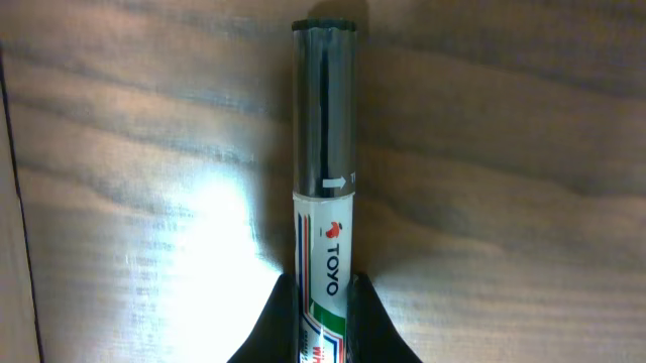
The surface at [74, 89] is 0.000 m above the table.
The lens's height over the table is 0.087 m.
